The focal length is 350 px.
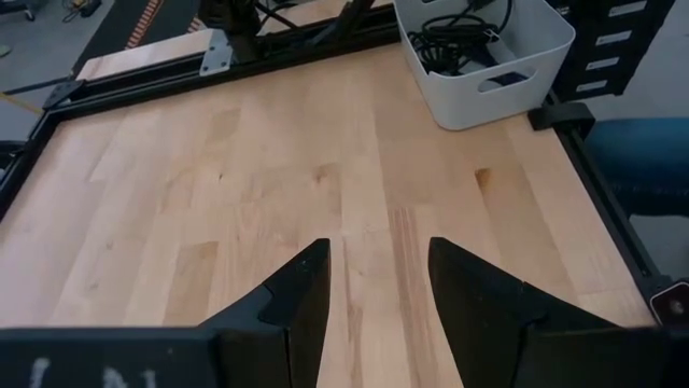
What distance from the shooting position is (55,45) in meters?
2.92

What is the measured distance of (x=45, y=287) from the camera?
0.40 m

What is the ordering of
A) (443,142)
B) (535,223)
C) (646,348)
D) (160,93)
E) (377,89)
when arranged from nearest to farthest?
(646,348) < (535,223) < (443,142) < (377,89) < (160,93)

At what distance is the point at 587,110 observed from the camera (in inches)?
14.37

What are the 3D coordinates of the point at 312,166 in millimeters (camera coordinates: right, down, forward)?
(-41, -36, 412)

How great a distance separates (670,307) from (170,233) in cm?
46.1

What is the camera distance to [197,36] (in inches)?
25.12

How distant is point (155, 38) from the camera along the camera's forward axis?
2.49m

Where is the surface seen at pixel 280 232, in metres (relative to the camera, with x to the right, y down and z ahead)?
(-0.071, 0.037, 0.372)

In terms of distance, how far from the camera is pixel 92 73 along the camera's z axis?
65.0cm

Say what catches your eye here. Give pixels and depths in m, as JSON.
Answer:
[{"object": "bin", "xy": [517, 43], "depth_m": 0.414}]

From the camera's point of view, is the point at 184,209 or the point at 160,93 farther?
the point at 160,93

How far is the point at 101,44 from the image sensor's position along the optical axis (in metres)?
2.72

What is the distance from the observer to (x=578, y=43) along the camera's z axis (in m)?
0.50

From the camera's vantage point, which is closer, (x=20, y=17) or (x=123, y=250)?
(x=123, y=250)

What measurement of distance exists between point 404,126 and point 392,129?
14 mm

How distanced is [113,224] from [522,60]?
1.624 feet

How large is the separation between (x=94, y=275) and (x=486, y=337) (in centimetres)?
46.0
